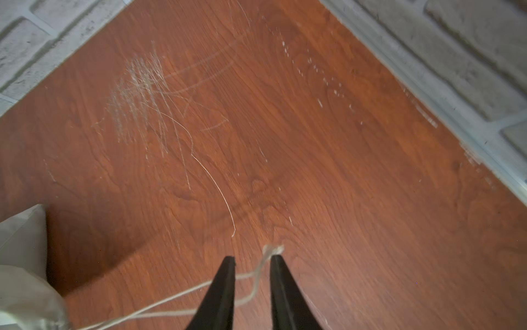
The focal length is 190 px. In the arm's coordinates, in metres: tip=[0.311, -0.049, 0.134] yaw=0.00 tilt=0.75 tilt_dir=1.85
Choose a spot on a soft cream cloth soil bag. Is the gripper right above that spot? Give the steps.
Soft cream cloth soil bag: pixel (37, 316)
Spot straight below the gripper: (282, 237)
Gap right in the picture ~ -0.264 m
Gap up in the picture ~ -0.080 m
Picture right, in the arm's axes = (cos(yaw), sin(yaw)) = (cos(0.00), sin(0.00)) = (1.000, 0.000)
Picture up, in the arm's axes = (-sin(yaw), cos(yaw)) = (0.000, 1.000)
Move = gap right * picture right + gap up * picture up = -0.264 * (1.000, 0.000) + (-0.080) * (0.000, 1.000) = (-0.264, -0.080) m
New position = tip + move = (0.311, -0.049) + (-0.264, -0.080) = (0.047, -0.129) m
Distance to move = sqrt((-0.264)**2 + (-0.080)**2) = 0.276 m
Lined up (within 0.02 m)? 0.276 >= 0.02, so no
